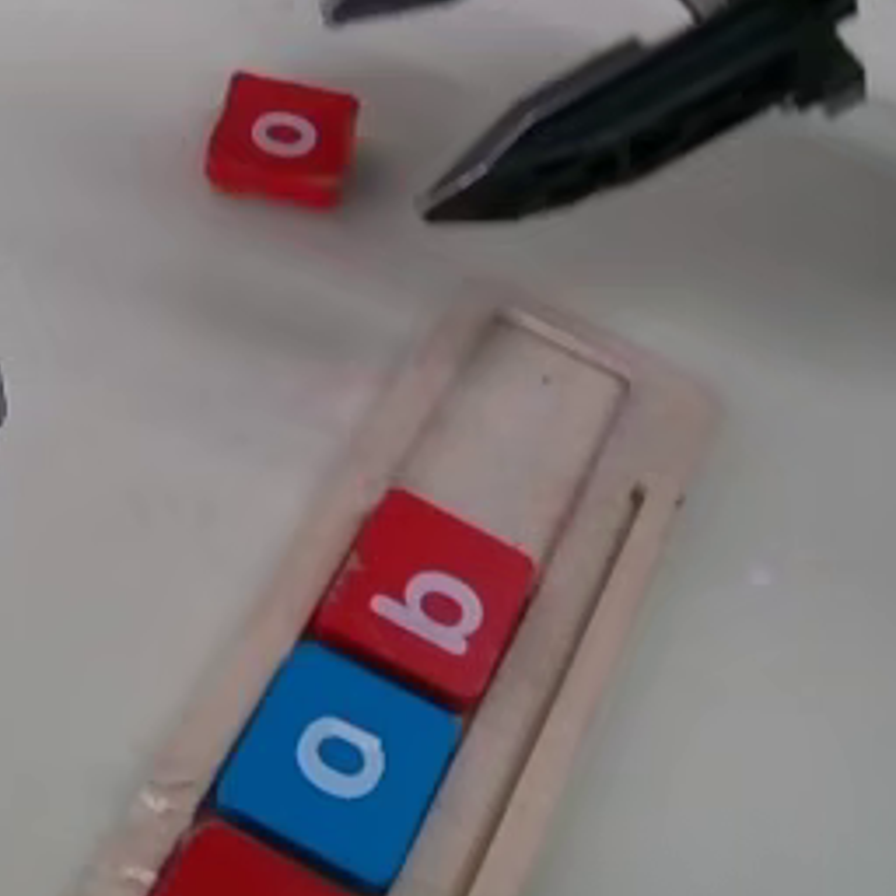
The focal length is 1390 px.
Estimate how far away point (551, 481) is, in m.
0.269
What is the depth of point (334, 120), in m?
0.307
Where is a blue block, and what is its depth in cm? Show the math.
Location: (337, 768)
Opposite edges: (253, 721), (424, 810)
Apparent size = sqrt((424 - 253)**2 + (810 - 721)**2) = 193 px
Physical size ~ 3.1 cm
Depth = focal length * physical size / apparent size = 1390 * 3.1 / 193 = 22.3 cm
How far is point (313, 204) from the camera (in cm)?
30.4
